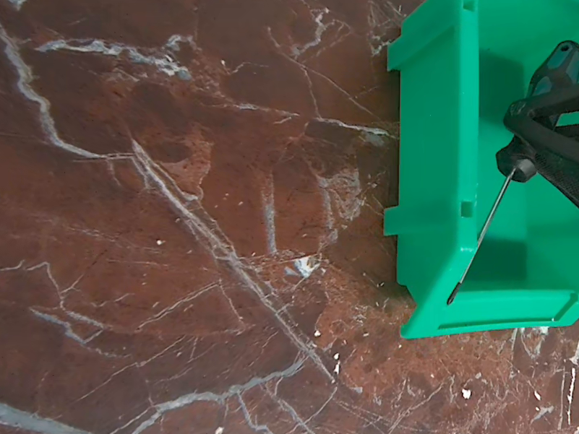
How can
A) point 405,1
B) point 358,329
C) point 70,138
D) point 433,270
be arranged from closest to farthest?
point 433,270 → point 70,138 → point 358,329 → point 405,1

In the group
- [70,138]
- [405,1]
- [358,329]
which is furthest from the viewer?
[405,1]

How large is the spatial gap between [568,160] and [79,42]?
217 mm

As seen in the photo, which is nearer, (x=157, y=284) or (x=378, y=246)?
(x=157, y=284)

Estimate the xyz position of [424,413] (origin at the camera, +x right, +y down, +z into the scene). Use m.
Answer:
(0.077, 0.105, 0.270)

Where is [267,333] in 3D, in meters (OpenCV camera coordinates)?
(-0.007, 0.052, 0.252)

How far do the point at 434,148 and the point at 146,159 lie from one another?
0.128 metres

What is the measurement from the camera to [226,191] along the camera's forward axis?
0.252 metres

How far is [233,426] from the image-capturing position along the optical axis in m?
0.245

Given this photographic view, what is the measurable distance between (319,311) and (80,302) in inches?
3.92

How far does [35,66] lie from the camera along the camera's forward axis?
0.237 meters

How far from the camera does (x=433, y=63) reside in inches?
9.12

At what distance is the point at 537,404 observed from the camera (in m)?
0.294

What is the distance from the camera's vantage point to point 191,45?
9.99 inches

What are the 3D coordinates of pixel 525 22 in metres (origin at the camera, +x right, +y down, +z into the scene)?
(0.135, -0.107, 0.256)

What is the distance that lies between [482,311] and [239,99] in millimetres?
159

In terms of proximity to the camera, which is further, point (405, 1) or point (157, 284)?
point (405, 1)

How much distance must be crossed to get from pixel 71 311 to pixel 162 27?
0.397ft

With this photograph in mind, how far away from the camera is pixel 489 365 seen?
0.938ft

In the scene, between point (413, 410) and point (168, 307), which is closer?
point (168, 307)

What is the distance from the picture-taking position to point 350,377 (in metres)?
0.261

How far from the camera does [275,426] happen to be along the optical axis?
0.250m

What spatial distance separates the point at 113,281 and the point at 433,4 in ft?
0.607
